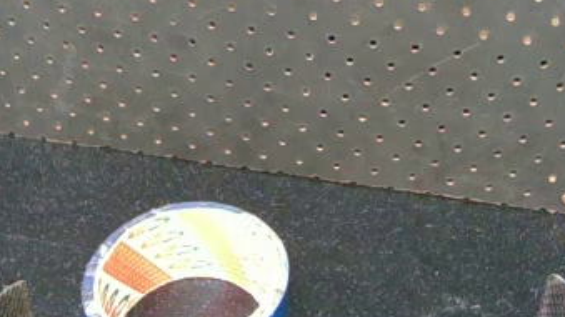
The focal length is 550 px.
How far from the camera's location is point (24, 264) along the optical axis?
1.010 ft

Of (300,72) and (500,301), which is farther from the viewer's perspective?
(300,72)

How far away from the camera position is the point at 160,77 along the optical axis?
372 mm

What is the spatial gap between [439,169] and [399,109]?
0.052 m

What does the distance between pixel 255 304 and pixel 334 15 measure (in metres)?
0.173

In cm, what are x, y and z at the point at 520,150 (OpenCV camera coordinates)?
(15.4, -0.5, 35.0)

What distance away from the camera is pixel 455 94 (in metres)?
0.339

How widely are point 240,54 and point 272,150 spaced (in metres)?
0.073

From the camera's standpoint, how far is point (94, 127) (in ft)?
1.324

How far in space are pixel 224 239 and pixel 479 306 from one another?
0.142 m

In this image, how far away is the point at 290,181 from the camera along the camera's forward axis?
0.385 metres

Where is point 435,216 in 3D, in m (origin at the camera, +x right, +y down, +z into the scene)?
(0.101, 0.037, 0.361)

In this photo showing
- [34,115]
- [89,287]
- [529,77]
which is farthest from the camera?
[34,115]

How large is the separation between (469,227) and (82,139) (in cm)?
28.1

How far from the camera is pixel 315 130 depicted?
371 millimetres

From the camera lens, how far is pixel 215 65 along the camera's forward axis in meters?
0.360

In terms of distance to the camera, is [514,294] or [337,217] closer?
[514,294]

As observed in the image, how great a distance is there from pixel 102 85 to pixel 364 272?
22.0 centimetres

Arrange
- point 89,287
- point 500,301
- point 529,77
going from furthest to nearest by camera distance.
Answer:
1. point 529,77
2. point 500,301
3. point 89,287

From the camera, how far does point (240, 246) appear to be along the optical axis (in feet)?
0.920

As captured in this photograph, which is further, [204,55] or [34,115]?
[34,115]

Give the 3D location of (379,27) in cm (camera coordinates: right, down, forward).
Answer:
(5.9, -8.0, 32.6)

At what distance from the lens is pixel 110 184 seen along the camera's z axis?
0.371m
